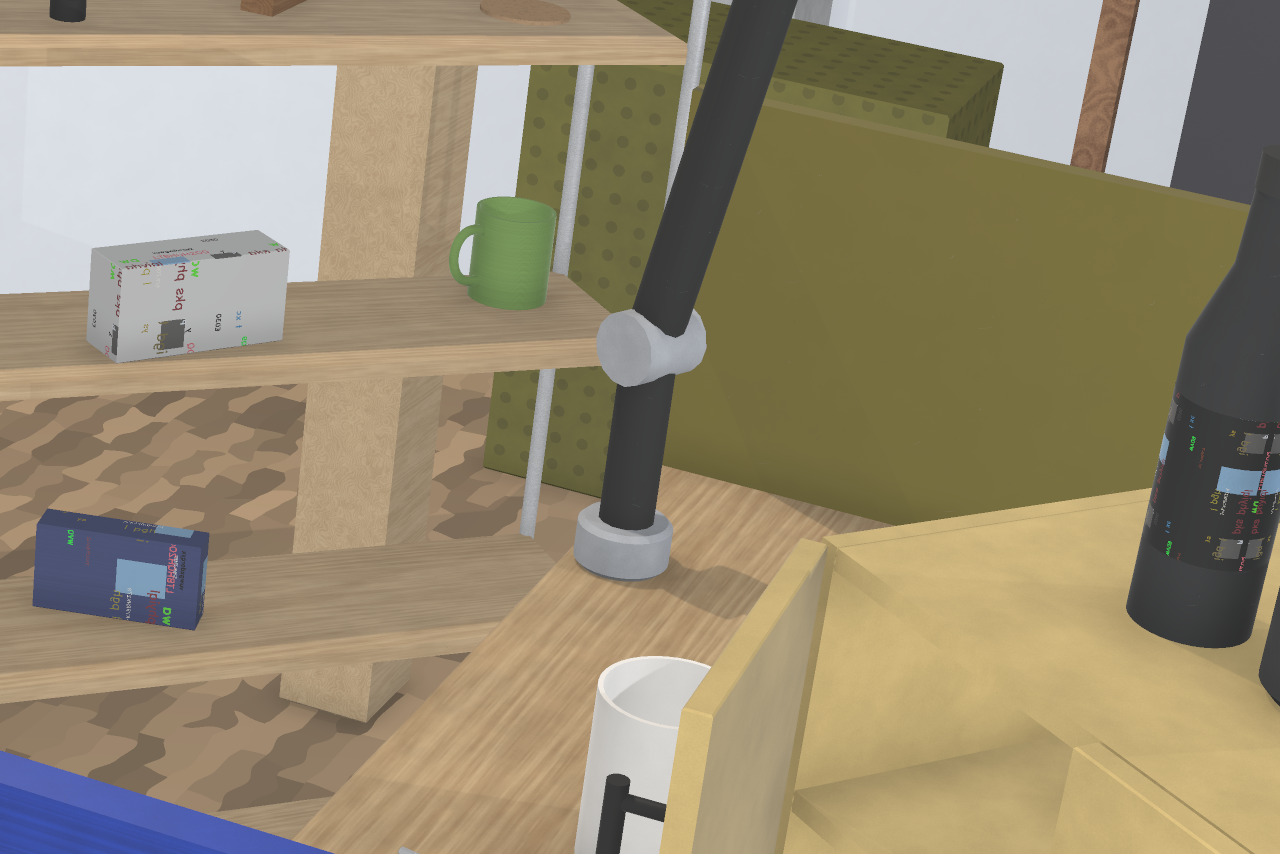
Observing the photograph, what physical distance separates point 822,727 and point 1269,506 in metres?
0.26

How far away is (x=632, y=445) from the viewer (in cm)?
187.6

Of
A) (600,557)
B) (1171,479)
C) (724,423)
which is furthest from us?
(724,423)

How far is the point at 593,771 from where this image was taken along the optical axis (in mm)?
1525

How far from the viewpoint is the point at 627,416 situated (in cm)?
187.0

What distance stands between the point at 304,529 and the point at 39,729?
1.242 ft

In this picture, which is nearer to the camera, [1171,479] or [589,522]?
[1171,479]

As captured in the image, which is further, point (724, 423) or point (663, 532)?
point (724, 423)

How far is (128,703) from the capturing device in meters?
3.20

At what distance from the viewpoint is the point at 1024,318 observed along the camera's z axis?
1969 millimetres

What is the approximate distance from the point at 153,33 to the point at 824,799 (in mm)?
1277

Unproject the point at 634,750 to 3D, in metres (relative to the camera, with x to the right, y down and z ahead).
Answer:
(-0.003, 0.179, 1.496)

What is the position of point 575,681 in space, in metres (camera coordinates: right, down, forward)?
(-0.042, 0.165, 1.757)

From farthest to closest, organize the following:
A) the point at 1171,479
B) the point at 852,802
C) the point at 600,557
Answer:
the point at 600,557 > the point at 852,802 > the point at 1171,479

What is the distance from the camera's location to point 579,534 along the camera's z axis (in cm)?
191.0

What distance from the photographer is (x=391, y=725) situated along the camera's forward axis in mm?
3230

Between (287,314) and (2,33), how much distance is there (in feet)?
1.48

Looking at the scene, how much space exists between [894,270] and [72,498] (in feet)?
6.44

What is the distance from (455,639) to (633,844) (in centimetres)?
124.7

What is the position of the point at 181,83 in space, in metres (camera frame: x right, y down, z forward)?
(-0.690, -0.517, 4.078)

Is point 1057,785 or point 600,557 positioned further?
point 600,557

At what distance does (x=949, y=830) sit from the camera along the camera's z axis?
134.7cm

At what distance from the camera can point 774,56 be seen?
174.5 centimetres
